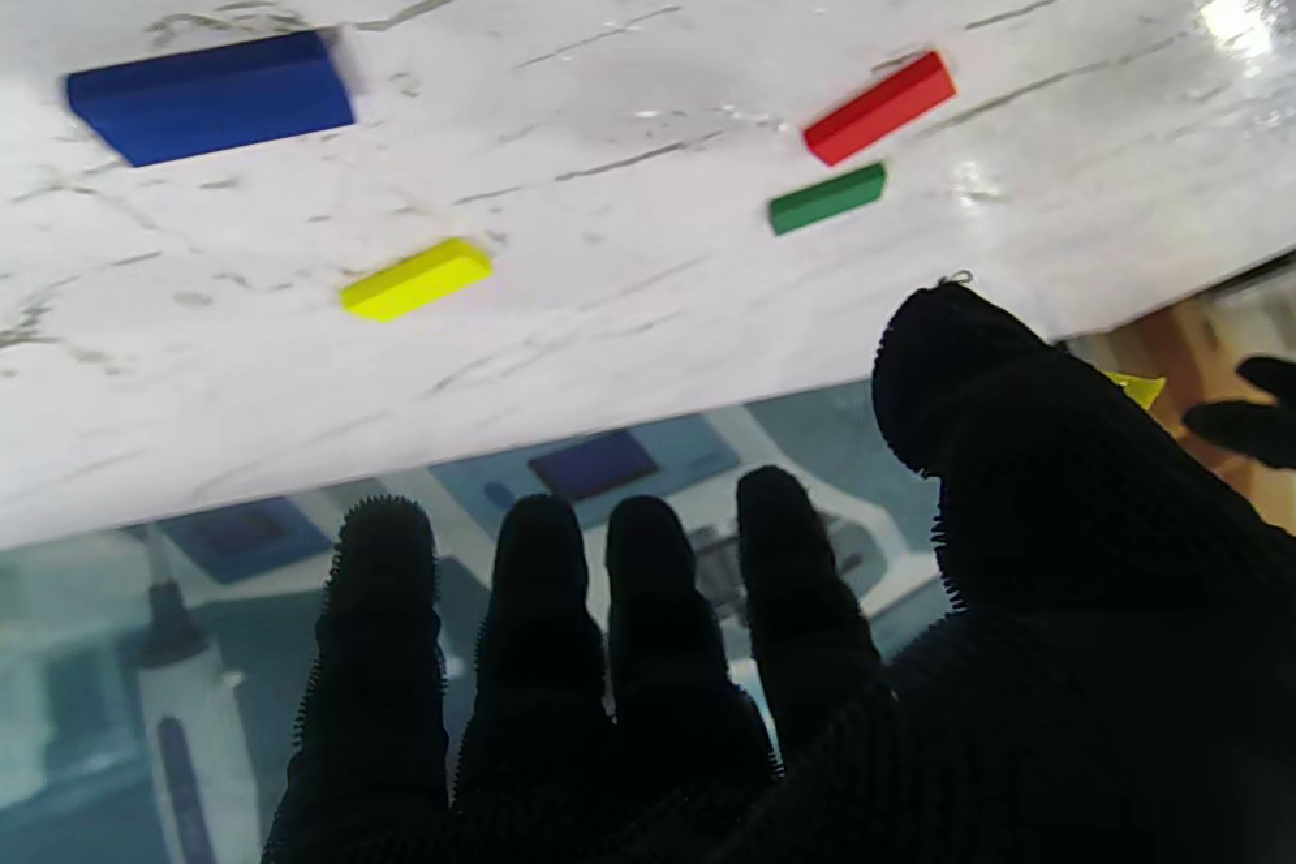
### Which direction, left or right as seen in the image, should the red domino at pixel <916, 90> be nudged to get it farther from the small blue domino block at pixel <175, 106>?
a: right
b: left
a

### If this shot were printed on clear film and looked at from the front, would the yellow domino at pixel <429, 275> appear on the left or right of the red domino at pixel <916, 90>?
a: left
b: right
a

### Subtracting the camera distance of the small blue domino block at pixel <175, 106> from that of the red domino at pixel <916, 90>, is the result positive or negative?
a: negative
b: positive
b

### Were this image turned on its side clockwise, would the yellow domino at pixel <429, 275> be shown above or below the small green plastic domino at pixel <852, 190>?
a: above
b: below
a

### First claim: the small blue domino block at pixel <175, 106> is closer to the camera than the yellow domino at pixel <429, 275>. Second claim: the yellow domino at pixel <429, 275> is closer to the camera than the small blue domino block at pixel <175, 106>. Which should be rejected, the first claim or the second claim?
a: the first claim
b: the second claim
b

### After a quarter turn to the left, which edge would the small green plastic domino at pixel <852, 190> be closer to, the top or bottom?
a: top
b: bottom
a

